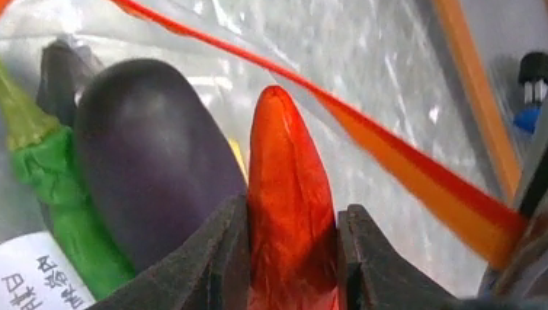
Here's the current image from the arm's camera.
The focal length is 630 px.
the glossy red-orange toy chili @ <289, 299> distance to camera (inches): 5.3
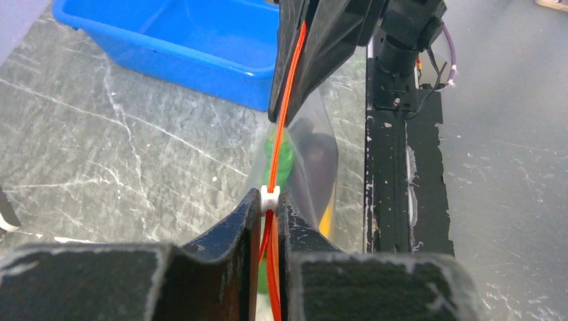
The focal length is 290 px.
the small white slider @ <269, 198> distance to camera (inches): 5.2
